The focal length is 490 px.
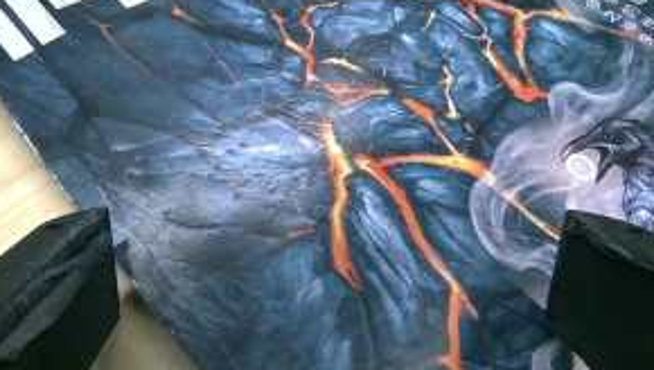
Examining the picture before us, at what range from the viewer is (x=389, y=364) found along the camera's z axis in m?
0.087

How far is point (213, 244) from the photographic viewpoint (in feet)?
0.309

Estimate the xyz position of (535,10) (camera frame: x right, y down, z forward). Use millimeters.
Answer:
(59, -49, 145)

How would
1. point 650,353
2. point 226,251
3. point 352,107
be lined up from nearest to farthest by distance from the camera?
point 650,353
point 226,251
point 352,107

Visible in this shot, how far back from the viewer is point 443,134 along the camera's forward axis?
11.3 centimetres

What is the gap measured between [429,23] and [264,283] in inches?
3.34

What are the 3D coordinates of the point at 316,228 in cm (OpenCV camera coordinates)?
(-0.2, 0.9, 9.8)

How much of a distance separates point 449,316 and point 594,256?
0.027 m

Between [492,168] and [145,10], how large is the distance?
0.307 ft

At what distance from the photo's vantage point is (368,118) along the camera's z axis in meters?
0.113

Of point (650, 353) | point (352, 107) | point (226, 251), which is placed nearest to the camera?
point (650, 353)

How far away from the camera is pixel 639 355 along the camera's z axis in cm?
7.2

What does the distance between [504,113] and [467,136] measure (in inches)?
0.51

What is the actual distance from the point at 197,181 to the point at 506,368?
0.069 metres

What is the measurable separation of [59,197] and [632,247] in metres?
0.105

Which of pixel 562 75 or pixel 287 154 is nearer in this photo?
pixel 287 154

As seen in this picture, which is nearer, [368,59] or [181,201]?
[181,201]

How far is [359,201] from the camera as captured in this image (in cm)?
10.2

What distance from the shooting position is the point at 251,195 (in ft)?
0.329

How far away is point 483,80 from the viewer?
0.125 m

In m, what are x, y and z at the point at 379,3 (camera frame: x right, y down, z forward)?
(0.014, -0.049, 0.137)

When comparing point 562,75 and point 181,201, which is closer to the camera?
point 181,201

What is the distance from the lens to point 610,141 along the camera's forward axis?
12.0cm
